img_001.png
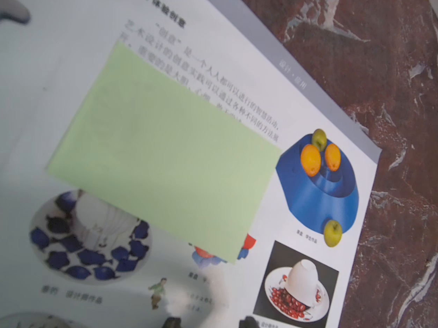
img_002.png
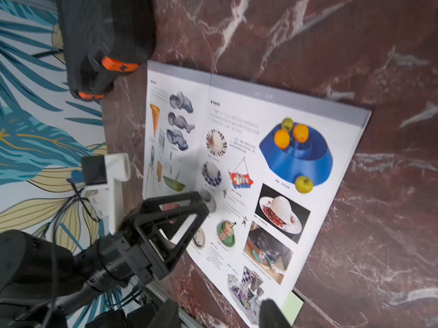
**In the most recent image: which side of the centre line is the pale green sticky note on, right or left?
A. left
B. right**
B.

